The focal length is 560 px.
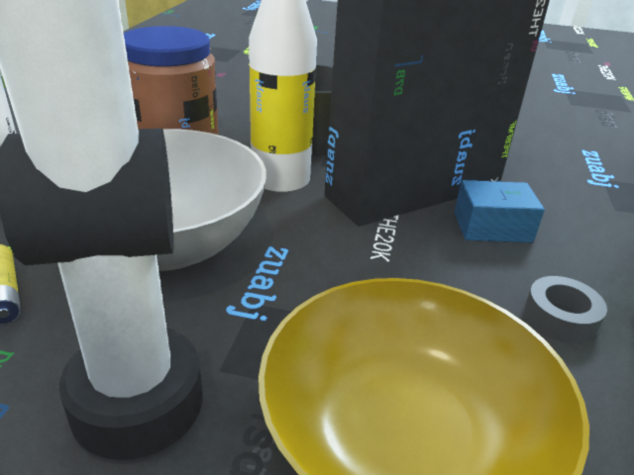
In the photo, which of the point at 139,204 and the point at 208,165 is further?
the point at 208,165

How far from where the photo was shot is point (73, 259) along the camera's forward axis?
0.240m

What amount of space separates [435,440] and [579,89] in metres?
0.713

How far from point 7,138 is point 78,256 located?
0.182 ft

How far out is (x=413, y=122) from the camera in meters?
0.467

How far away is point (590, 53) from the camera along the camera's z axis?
40.00 inches

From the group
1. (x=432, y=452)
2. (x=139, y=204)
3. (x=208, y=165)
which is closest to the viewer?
(x=139, y=204)

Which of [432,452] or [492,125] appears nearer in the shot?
[432,452]

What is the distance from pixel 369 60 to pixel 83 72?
272 millimetres

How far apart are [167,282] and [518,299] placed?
0.269 meters

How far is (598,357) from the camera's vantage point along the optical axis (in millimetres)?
381

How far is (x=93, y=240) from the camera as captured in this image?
0.749 feet

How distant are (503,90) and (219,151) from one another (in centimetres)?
26.2

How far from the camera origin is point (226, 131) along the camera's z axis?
2.153ft

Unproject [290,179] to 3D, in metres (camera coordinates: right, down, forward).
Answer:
(-0.025, -0.056, 0.541)

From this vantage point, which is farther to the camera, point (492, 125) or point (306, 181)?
point (306, 181)

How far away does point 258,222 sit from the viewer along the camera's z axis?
1.636 feet

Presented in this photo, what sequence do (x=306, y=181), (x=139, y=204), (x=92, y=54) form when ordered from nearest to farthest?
(x=92, y=54) < (x=139, y=204) < (x=306, y=181)

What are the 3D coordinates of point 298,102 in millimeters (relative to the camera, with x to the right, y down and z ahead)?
(-16, -121, 499)

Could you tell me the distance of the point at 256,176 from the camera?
461mm

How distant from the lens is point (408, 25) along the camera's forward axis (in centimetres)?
41.3

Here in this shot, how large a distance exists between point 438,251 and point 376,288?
0.399 feet

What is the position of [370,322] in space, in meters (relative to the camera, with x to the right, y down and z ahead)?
(0.036, 0.056, 0.372)
